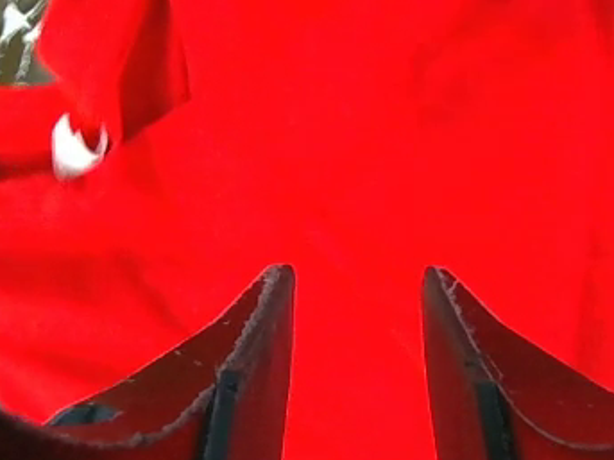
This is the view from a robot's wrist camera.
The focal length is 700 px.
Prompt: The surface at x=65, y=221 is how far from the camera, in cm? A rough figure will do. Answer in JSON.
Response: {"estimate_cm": 24}

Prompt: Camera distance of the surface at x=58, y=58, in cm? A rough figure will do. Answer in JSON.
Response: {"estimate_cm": 22}

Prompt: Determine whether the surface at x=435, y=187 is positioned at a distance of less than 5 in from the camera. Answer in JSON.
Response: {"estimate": false}

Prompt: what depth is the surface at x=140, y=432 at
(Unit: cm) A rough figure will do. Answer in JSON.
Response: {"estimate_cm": 7}

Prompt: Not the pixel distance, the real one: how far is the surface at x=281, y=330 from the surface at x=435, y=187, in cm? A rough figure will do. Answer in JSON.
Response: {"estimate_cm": 11}

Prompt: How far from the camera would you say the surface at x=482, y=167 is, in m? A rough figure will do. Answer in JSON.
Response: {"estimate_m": 0.21}

